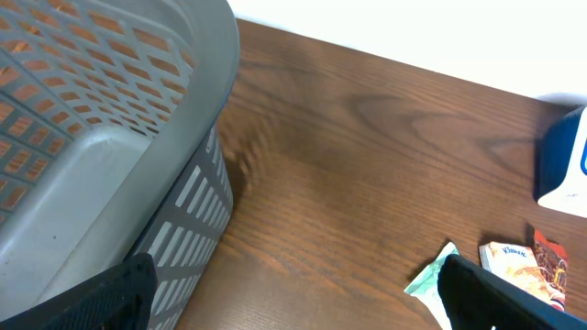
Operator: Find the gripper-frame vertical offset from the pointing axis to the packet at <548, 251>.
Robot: down 6.8 inches
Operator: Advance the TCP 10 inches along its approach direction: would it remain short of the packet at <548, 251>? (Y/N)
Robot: N
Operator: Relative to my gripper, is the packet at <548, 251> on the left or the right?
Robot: right
